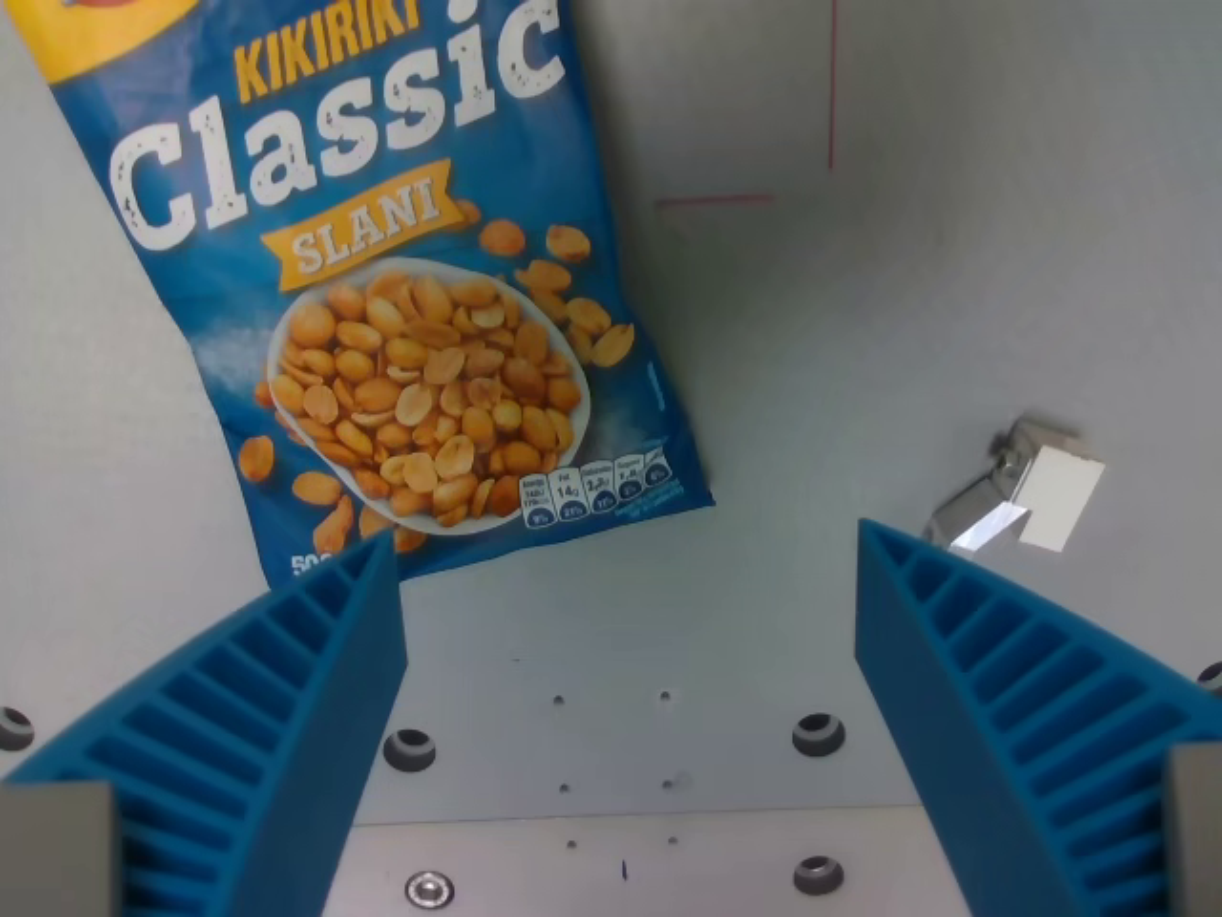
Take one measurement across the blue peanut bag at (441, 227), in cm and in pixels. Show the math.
Real span ≈ 12.5 cm
Opposite edges: (169, 307), (600, 182)
Span in pixels = √((600 - 169)² + (307 - 182)²) = 449 px
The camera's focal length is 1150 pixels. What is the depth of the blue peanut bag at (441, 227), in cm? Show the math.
Distance = focal length · real span / span in pixels = 1150 · 12.5 / 449 = 32.0 cm
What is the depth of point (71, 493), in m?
0.369
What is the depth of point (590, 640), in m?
0.391
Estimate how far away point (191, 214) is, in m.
0.304
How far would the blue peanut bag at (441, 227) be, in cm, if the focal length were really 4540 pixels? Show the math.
Distance = focal length · real span / span in pixels = 4540 · 12.5 / 449 = 126.4 cm
